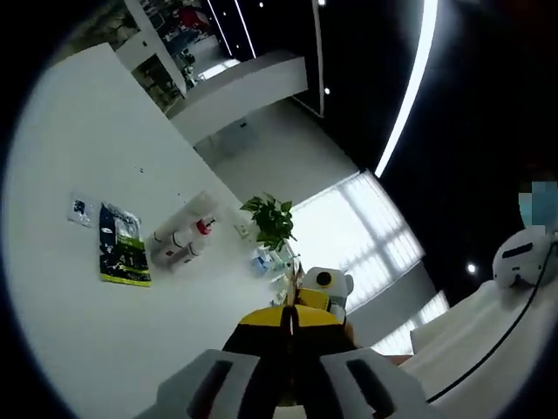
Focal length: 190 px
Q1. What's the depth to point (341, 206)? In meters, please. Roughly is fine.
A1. 2.68 m

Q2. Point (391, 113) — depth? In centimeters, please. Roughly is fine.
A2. 182 cm

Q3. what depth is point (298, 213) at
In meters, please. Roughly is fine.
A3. 2.70 m

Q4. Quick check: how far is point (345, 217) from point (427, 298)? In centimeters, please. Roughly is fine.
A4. 202 cm

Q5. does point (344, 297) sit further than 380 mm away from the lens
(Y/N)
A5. N

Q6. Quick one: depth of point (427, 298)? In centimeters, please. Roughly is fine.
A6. 217 cm

